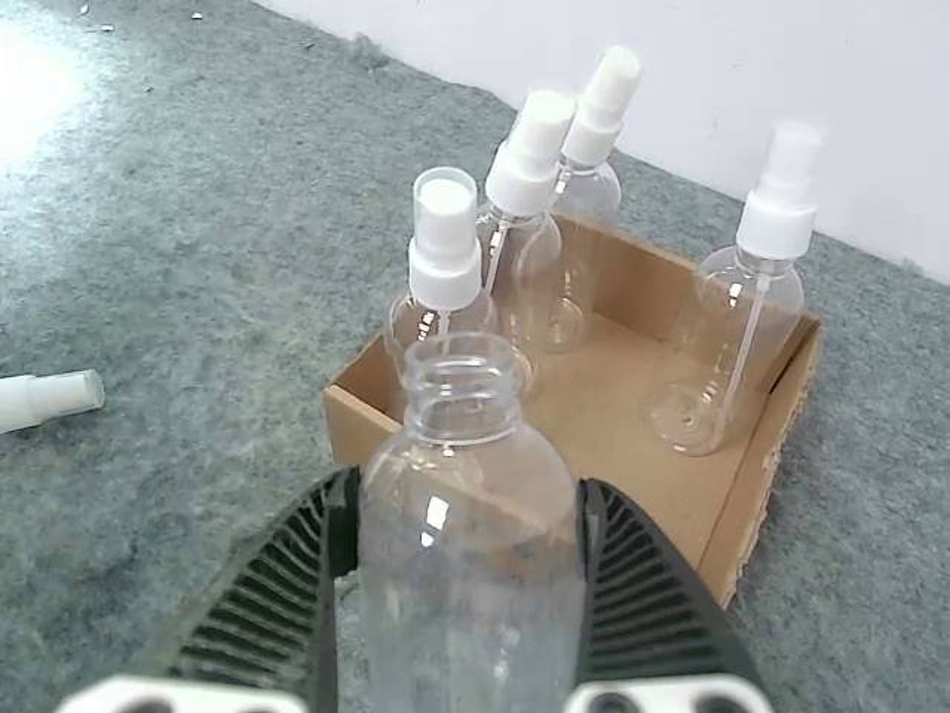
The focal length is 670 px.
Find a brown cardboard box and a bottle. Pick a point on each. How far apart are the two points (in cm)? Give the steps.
Brown cardboard box: at (707, 501), depth: about 31.6 cm
Bottle: at (469, 556), depth: about 12.3 cm
Gap in the image plane: about 11.1 cm
Depth gap = 31.6 - 12.3 = 19.3 cm
Straight-line distance = sqrt(gap in the image plane^2 + depth gap^2) = sqrt(11.1^2 + 19.3^2) = 22.3 cm
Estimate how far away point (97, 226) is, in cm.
36.7
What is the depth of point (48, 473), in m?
0.275
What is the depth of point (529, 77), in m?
0.509
